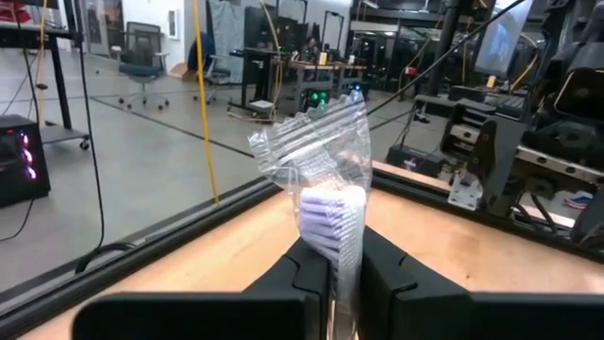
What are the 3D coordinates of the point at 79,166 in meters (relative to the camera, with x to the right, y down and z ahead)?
(-1.804, -0.049, 2.430)

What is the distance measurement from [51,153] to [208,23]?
3.95 meters

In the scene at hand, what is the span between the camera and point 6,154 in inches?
70.25

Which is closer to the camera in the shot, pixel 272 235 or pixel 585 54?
pixel 585 54

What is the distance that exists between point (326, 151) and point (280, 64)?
4767 millimetres

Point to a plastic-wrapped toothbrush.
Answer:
(332, 189)

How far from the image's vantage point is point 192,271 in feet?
1.17

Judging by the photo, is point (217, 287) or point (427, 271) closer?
point (427, 271)

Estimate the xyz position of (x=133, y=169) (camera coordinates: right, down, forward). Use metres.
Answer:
(-1.420, -0.028, 2.525)

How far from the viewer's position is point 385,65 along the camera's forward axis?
563.2cm

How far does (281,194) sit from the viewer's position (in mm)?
573

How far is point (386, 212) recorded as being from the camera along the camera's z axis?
55.9 centimetres

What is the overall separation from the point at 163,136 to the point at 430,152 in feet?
9.55

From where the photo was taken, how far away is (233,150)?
3243 mm

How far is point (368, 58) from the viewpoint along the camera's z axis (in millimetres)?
5641

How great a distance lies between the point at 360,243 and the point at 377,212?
49.9cm

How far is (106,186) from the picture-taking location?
2.21 metres
